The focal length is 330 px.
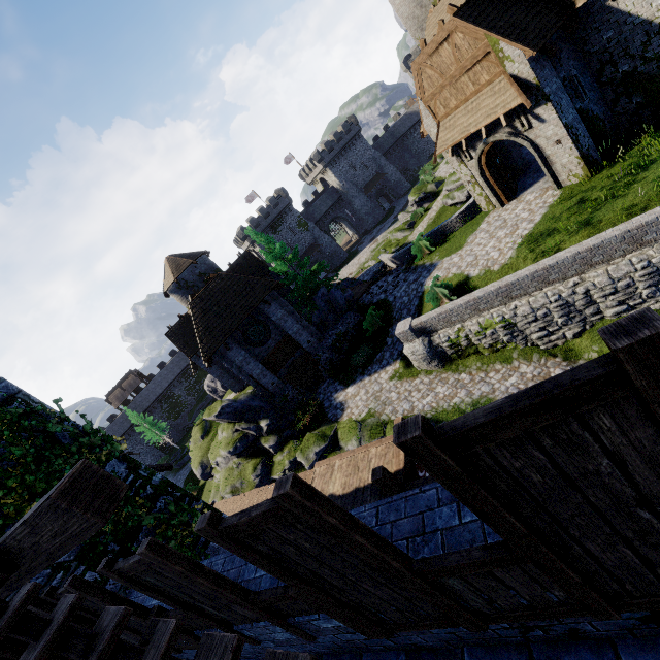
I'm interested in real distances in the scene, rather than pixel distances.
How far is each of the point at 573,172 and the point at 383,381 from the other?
13965 mm

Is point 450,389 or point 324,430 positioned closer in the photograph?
point 450,389

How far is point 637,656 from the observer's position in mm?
2373

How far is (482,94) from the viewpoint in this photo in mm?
15219

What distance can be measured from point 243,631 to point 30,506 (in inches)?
204

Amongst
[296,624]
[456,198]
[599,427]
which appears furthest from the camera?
[456,198]

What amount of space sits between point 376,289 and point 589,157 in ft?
46.2

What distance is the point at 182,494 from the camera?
8367 millimetres

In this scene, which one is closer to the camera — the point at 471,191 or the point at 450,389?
the point at 450,389

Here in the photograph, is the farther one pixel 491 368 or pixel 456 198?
pixel 456 198

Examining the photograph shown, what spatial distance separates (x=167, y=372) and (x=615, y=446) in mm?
64142

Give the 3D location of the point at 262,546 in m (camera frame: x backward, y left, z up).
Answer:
(-2.56, 0.52, -1.68)

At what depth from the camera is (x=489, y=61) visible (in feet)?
46.3

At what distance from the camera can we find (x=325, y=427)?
20297mm

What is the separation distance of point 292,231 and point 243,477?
47174mm

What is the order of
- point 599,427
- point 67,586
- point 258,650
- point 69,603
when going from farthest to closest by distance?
point 258,650
point 67,586
point 69,603
point 599,427

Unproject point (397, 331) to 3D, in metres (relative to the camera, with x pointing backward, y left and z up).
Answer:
(-18.20, -3.73, -0.09)

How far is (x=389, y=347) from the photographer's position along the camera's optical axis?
21062mm

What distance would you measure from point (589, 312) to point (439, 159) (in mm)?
46151

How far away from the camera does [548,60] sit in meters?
13.4

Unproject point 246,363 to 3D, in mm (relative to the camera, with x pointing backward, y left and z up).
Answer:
(-22359, 5625, -2271)

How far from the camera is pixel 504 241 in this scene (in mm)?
16641

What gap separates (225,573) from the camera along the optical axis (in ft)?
15.8
